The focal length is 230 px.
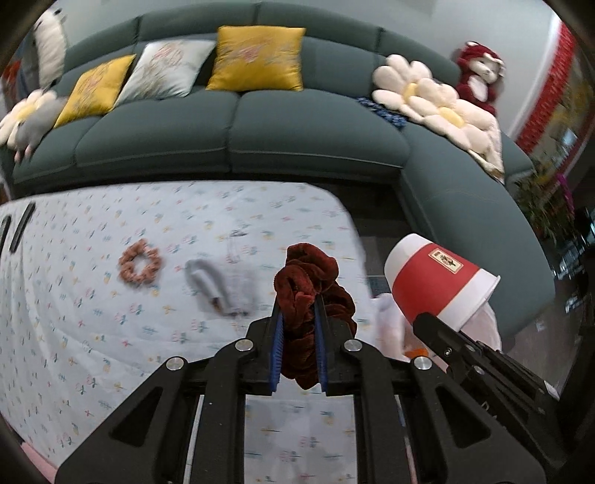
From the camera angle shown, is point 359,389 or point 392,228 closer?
point 359,389

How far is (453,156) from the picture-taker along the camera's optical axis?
2.617 feet

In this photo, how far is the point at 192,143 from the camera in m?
0.668

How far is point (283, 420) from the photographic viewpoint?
8.07 inches

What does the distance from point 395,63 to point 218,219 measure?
1.313 m

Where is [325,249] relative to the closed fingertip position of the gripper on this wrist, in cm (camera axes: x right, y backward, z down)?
(4.3, -23.0, -2.3)

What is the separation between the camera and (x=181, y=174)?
0.763 meters

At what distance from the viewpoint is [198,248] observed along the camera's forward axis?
32.3cm

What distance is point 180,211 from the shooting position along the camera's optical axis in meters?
0.358

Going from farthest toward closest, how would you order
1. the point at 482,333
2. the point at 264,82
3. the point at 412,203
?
the point at 264,82
the point at 412,203
the point at 482,333

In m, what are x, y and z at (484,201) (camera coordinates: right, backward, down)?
(0.694, -0.637, -0.148)

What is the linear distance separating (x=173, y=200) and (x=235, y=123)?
1.536ft

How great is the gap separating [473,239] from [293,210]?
54.6 centimetres

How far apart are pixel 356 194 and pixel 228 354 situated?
45.69 inches

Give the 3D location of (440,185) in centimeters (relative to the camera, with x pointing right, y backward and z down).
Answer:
(49.5, -67.0, -19.4)

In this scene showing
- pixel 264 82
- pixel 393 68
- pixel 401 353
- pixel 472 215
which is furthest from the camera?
pixel 393 68

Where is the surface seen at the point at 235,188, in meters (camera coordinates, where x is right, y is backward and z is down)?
(-0.117, -0.409, -0.099)

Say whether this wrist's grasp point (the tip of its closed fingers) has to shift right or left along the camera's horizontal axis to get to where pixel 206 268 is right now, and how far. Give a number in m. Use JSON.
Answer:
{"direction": "left", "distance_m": 0.123}

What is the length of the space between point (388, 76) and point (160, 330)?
141.4 cm

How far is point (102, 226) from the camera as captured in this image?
12.06 inches

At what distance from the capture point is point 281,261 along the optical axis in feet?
1.096

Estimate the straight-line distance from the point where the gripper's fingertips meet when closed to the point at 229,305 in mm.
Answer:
169

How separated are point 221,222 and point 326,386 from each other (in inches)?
13.09

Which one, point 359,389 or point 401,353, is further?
point 401,353

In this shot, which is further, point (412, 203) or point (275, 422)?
point (412, 203)

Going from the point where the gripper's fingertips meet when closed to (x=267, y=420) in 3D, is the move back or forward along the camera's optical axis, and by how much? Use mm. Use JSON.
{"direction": "forward", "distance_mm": 72}

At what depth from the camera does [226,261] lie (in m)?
0.319
